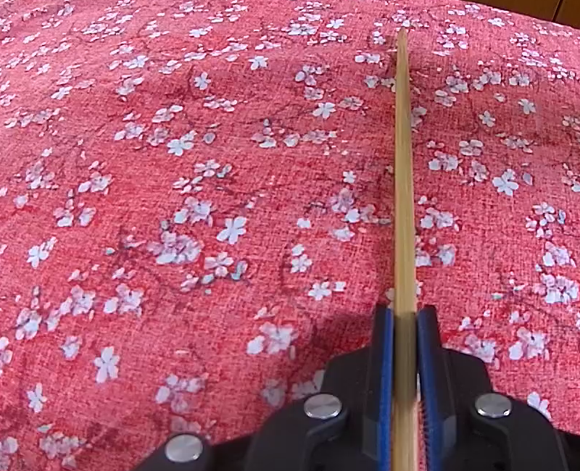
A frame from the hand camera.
**Question:** Which is more close to camera, the red floral tablecloth @ (113, 211) or pixel (121, 464)? Tell me briefly. Write "null" for anything that's not in the picture.
**Answer:** Pixel (121, 464) is nearer.

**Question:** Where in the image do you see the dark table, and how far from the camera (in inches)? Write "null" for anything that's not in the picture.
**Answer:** null

**Question:** If I'm looking through this camera, how far away is pixel (325, 68)? Tell me briefly.
**Answer:** Approximately 7.9 inches.

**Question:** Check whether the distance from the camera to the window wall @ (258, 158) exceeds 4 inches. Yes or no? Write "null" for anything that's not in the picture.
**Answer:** null

